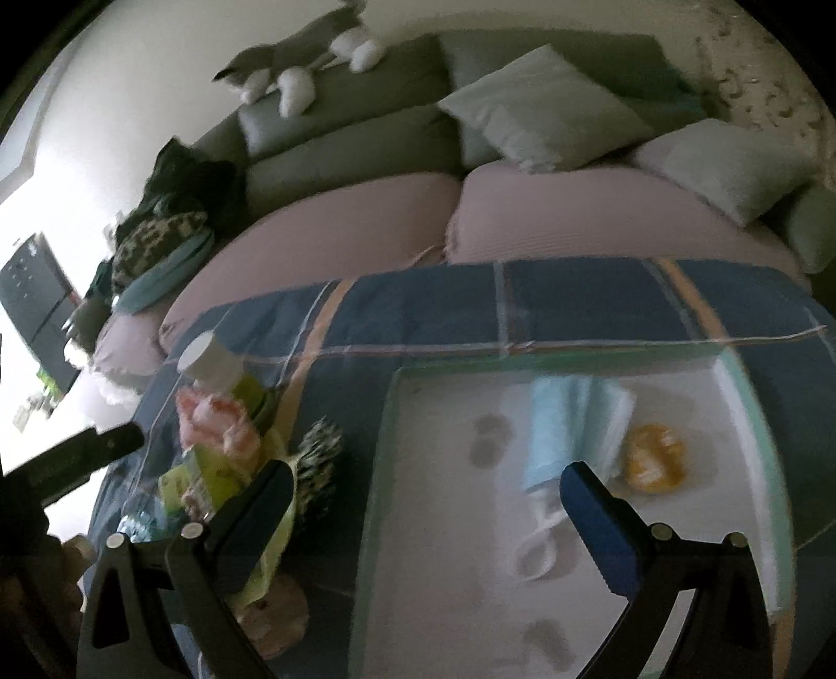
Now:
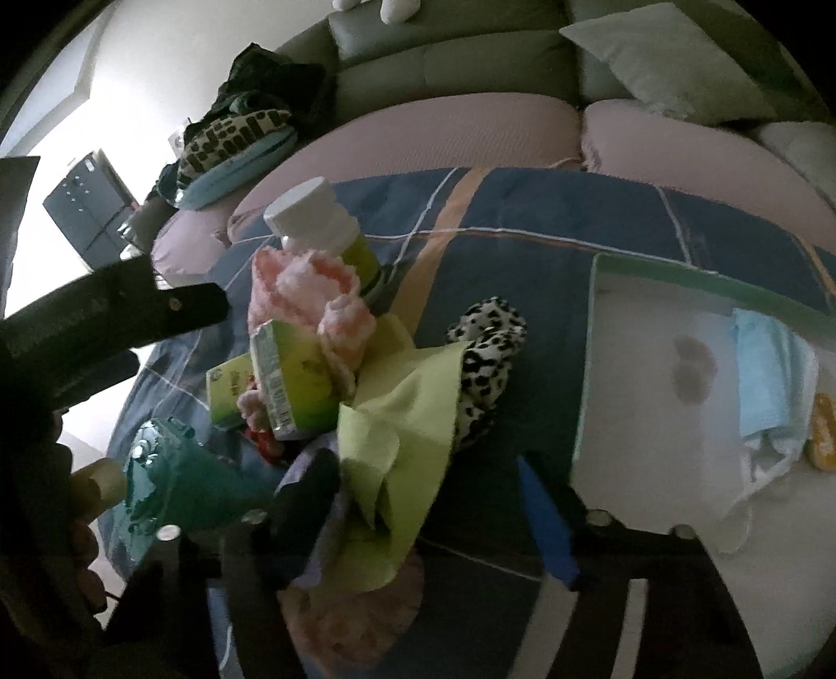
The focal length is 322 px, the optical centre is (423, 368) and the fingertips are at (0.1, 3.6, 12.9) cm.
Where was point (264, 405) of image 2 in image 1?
[197, 501]
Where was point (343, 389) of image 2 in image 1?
[244, 486]
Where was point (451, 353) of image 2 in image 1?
[292, 462]
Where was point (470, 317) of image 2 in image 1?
[309, 433]
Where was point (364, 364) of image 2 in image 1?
[258, 465]
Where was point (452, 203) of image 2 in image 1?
[318, 326]
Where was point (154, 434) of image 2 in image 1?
[132, 526]
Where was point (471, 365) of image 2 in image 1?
[301, 470]
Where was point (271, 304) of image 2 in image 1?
[193, 430]
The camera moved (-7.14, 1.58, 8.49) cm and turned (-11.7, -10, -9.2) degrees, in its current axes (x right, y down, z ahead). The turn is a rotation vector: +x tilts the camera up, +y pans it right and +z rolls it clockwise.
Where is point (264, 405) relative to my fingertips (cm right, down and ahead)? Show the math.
Same point in image 1: (197, 501)
Lens distortion: too large to triangulate
Depth by eye: about 16.5 cm
Right of the camera: about -9.0 cm
Down from the camera: about 2.0 cm
From the fingertips = (right, down, depth) - fingertips = (-9.0, 2.0, 16.5) - (0.1, 3.6, 12.9) = (-9.1, -1.6, 3.6) cm
Between the fingers? no
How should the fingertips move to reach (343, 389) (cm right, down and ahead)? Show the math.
Same point in image 1: (244, 486)
Lens distortion: too large to triangulate
Depth by eye: about 17.7 cm
Right of the camera = (x - centre x) * depth / focal length = (343 - 423) * 17.7 / 322 = -4.4 cm
Down from the camera = (y - centre y) * depth / focal length = (389 - 368) * 17.7 / 322 = 1.2 cm
From the fingertips = (right, down, depth) - fingertips = (-4.4, 1.2, 17.7) - (0.1, 3.6, 12.9) = (-4.5, -2.4, 4.8) cm
Between the fingers? no
